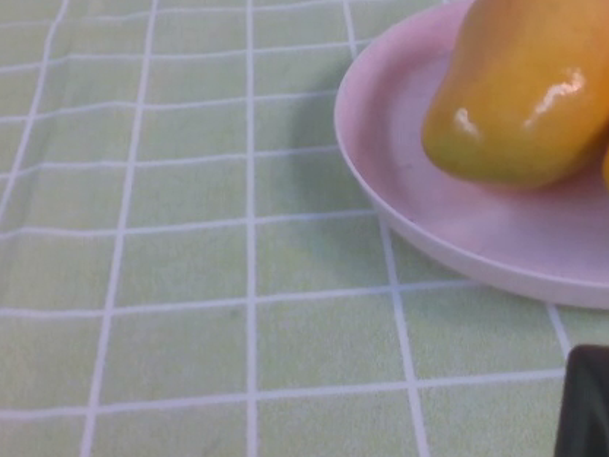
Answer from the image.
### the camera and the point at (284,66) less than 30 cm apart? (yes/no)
no

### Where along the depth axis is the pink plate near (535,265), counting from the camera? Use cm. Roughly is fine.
29 cm

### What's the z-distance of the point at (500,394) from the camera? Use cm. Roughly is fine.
25 cm

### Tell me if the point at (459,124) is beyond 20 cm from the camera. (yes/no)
yes

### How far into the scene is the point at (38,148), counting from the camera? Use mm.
362 mm

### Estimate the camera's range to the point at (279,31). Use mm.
419 mm

